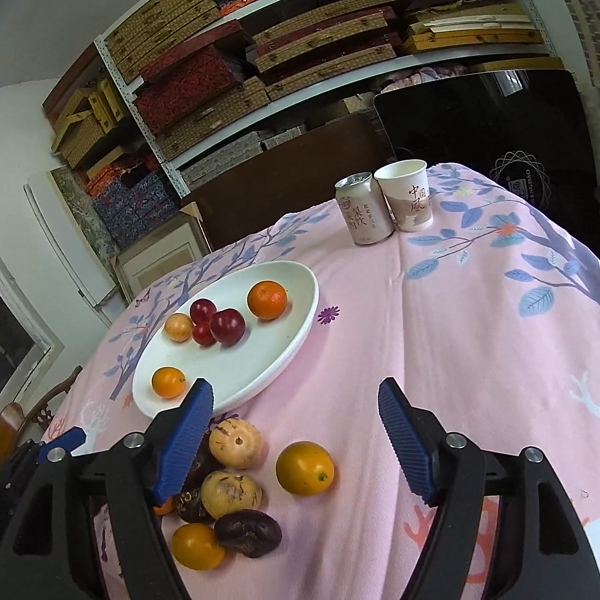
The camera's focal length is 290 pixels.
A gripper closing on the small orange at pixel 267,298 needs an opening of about 4 centimetres.
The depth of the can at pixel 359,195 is 35 centimetres.
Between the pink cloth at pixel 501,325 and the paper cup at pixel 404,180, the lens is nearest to the pink cloth.
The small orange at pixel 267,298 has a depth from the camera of 32 centimetres.
